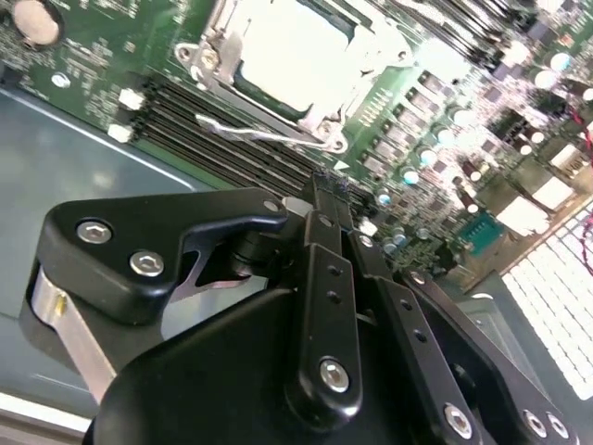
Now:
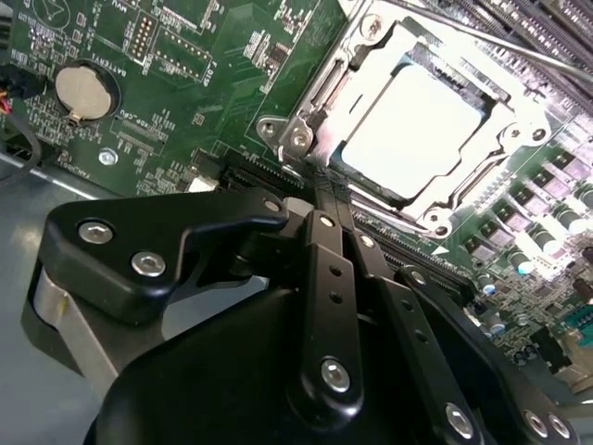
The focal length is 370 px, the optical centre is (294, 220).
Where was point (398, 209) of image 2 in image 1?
[296, 123]
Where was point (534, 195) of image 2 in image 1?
[405, 109]
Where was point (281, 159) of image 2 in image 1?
[195, 79]
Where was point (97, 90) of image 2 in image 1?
[46, 19]
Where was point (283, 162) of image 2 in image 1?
[198, 81]
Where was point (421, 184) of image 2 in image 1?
[310, 100]
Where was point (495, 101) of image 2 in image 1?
[357, 24]
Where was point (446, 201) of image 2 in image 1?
[336, 116]
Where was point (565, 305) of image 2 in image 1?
[459, 220]
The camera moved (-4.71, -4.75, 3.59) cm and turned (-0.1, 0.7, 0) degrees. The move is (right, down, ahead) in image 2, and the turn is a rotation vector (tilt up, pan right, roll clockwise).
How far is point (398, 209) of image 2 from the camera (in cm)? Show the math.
Match in image 1: (296, 123)
Lens distortion: small
Without the rotation = (296, 123) rotated by (0.1, -0.7, 0) degrees = (291, 122)
Parallax in x = 291 − 398 = -107 px
Pixels from centre = 291 − 294 = -3 px
Depth = (focal length × move right − pixels from centre × move ahead) / parallax = (370 × (-4.71) − (-3) × 3.59) / (-107) = (-1742.7 − (-10.77)) / (-107) = -1731.93 / (-107) = 16.2 cm
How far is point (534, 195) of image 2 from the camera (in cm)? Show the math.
Match in image 1: (405, 109)
Lens distortion: small
Without the rotation = (405, 109) rotated by (0.1, -0.7, 0) degrees = (400, 109)
Parallax in x = 400 − 534 = -134 px
Pixels from centre = 400 − 294 = 106 px
Depth = (focal length × move right − pixels from centre × move ahead) / parallax = (370 × (-4.71) − 106 × 3.59) / (-134) = (-1742.7 − 380.54) / (-134) = -2123.24 / (-134) = 15.8 cm
